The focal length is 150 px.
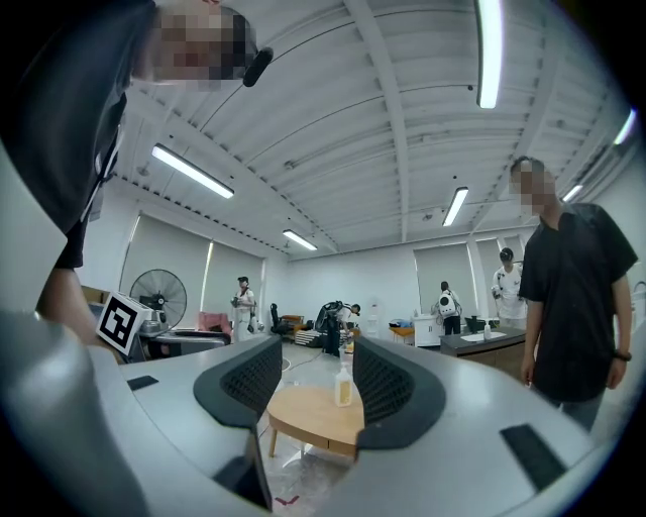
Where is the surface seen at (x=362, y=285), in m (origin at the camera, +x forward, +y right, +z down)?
(4.095, 1.191, 0.635)

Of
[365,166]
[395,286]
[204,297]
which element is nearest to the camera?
[365,166]

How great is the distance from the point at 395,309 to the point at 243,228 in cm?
429.6

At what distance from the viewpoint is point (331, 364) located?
2573 mm

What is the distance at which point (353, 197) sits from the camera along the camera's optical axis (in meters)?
2.450

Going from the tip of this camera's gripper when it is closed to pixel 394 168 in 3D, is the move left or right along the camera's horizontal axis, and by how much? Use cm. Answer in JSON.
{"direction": "right", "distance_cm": 103.1}

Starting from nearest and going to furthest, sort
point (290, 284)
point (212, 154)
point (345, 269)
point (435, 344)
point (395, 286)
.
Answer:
point (212, 154)
point (435, 344)
point (395, 286)
point (345, 269)
point (290, 284)

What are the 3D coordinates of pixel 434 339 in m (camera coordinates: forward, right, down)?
(2.576, 2.433, 1.643)

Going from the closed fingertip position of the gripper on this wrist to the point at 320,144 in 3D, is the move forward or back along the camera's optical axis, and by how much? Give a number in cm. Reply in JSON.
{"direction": "forward", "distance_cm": 141.7}

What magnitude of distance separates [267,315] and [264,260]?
1699mm

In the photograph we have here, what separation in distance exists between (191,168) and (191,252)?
2188mm

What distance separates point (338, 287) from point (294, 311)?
1.694m

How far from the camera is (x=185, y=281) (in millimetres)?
2587

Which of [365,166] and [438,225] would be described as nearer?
[365,166]

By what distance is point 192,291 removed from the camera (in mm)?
2689

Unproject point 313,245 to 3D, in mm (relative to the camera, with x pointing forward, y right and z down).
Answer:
(3669, -154, -399)

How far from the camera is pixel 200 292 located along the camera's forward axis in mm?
2844

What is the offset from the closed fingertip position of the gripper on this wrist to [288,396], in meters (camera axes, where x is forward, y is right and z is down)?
(0.768, -0.219, 0.910)

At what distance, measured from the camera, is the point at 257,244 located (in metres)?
4.259

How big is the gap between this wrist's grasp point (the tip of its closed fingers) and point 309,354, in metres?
3.609

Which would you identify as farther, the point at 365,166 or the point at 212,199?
the point at 212,199

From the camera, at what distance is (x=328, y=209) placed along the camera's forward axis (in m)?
2.806

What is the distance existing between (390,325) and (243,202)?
13.390 feet

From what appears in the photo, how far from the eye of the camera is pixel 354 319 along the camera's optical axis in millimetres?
3933

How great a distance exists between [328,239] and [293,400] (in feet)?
11.532

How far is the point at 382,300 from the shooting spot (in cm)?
376.0
